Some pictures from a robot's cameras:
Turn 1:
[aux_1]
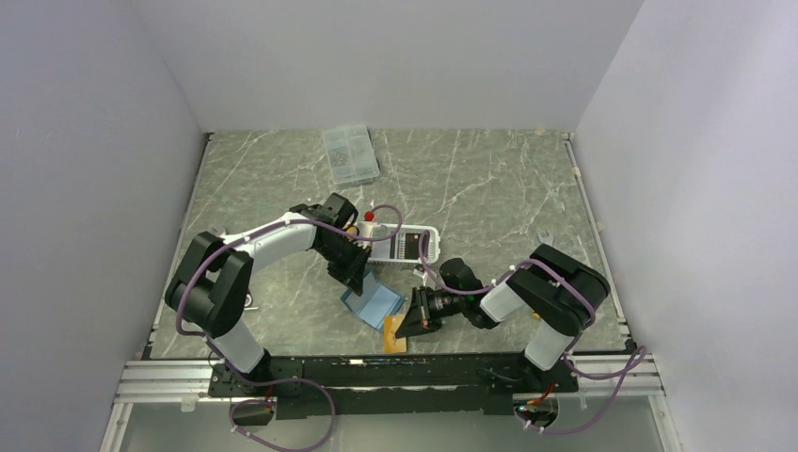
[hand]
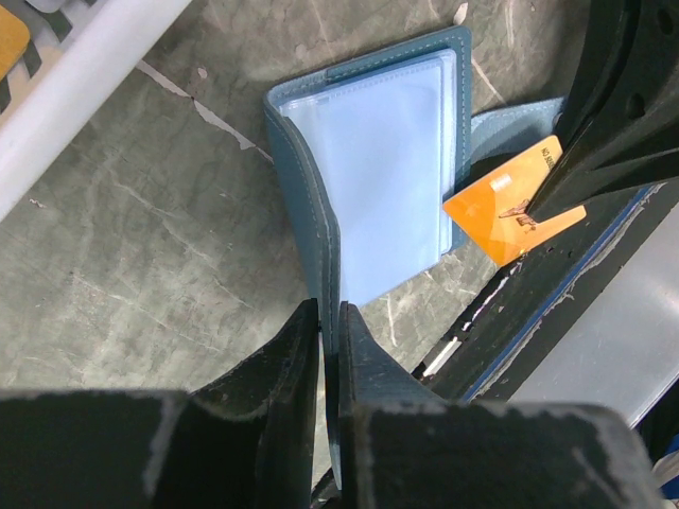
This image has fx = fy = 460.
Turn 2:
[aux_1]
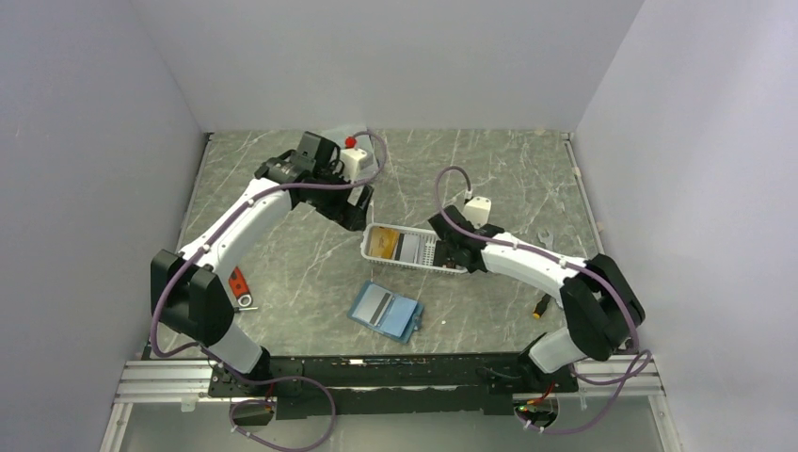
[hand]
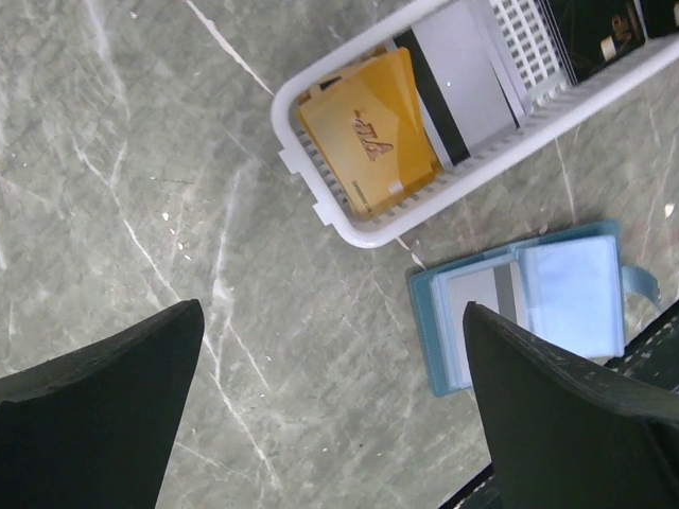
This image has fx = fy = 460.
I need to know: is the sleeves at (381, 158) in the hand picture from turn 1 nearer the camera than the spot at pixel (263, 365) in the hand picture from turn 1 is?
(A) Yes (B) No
(B) No
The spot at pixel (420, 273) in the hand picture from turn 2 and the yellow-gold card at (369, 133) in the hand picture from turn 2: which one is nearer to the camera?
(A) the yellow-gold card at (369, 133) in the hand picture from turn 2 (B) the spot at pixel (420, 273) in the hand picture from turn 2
(A) the yellow-gold card at (369, 133) in the hand picture from turn 2
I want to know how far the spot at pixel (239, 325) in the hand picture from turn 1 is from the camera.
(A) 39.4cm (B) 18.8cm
(B) 18.8cm
